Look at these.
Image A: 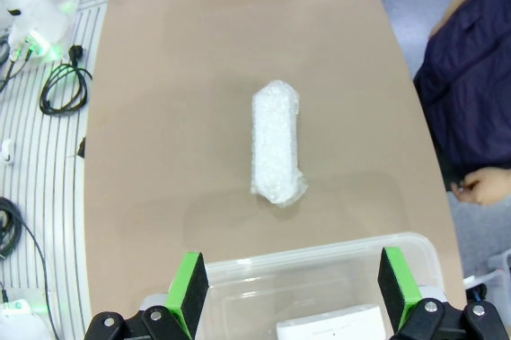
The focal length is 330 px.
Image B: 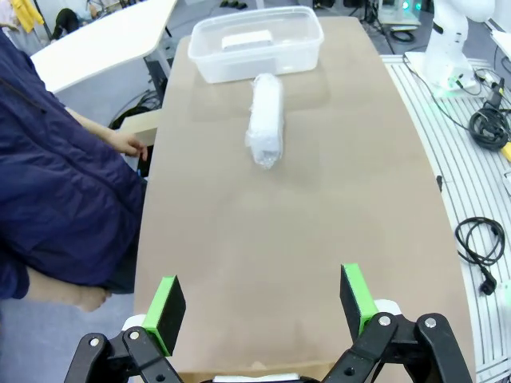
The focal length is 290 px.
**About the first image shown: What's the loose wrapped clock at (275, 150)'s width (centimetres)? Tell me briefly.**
To fit around the loose wrapped clock at (275, 150), the fingers should spread 6.0 centimeters.

